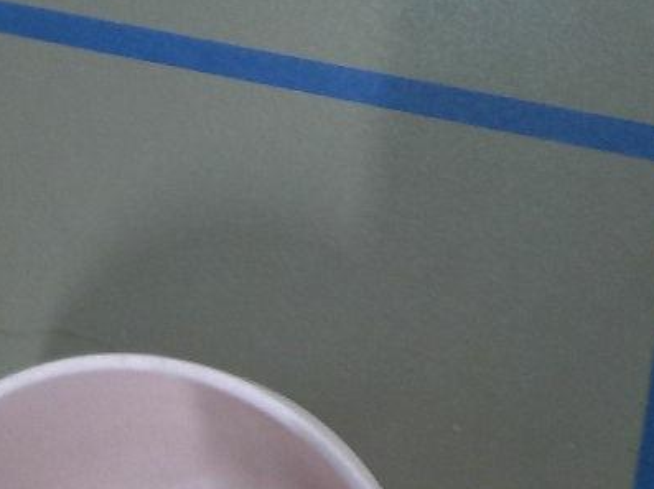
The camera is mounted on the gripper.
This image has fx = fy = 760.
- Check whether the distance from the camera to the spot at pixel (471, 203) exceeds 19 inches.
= no
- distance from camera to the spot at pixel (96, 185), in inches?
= 9.1
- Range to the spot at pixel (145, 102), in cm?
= 23.2
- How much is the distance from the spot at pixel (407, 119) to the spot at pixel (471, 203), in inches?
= 1.2
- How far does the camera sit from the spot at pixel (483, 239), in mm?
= 218
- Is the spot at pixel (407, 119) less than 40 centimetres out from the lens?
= yes
